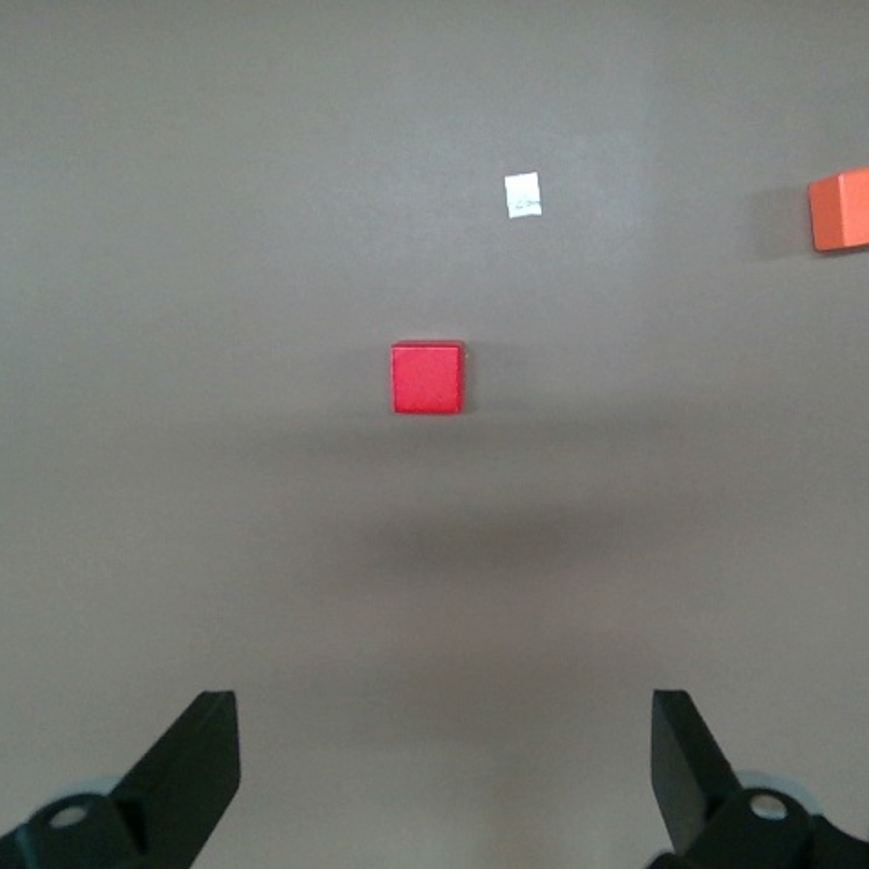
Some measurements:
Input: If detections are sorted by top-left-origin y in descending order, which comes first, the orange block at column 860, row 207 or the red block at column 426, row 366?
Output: the red block
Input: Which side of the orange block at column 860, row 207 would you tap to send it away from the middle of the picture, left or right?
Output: left
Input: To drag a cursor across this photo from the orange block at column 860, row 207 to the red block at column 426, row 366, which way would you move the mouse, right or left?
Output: left
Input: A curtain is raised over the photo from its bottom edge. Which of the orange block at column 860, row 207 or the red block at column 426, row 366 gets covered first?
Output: the red block
